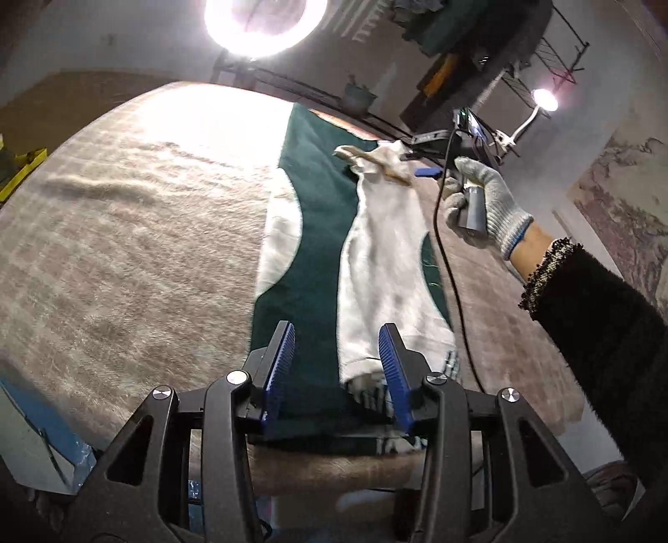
Measure the spot at [221, 134] to the spot at [378, 198], straight line. (Unit: centimeters) -> 24.8
Distance of the spot at [265, 414] relative to the spot at [186, 237] (centimeters)? -> 17.9
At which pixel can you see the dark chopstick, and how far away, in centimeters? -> Not found
Give the pixel coordinates of the checked beige cloth. -> [125, 234]
